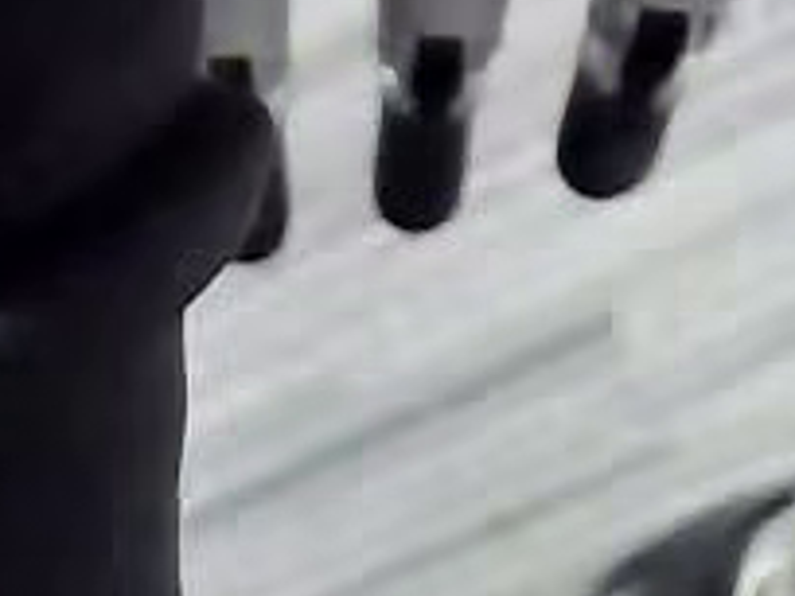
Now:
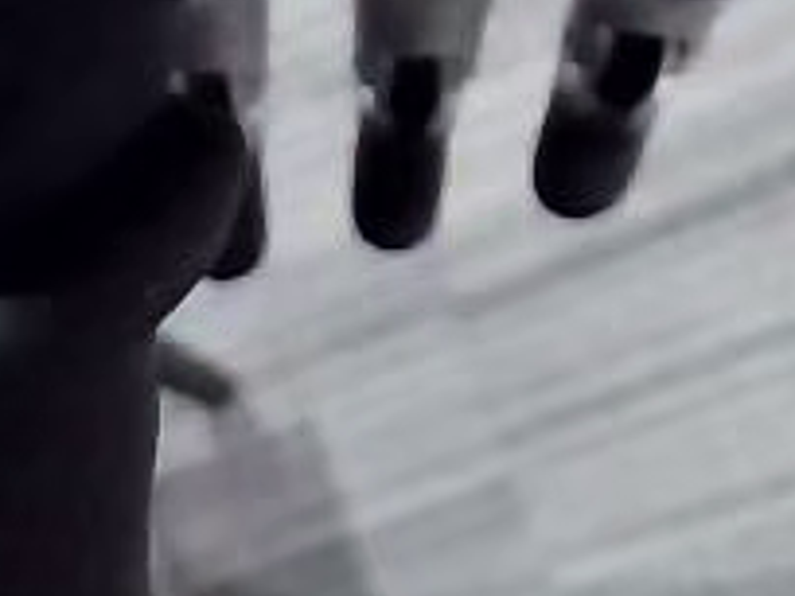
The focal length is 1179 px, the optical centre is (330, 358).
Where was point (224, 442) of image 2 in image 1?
out of view
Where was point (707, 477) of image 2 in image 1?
out of view
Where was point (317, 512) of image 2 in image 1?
out of view
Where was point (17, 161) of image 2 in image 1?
on the gripper
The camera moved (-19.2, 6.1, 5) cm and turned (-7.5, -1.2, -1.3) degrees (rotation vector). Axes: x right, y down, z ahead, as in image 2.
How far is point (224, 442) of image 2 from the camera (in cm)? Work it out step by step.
In image 1: out of view, so can't triangulate
Depth ≈ 63.3 cm
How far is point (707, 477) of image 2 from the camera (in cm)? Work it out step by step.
In image 1: out of view, so can't triangulate
Depth ≈ 55.5 cm
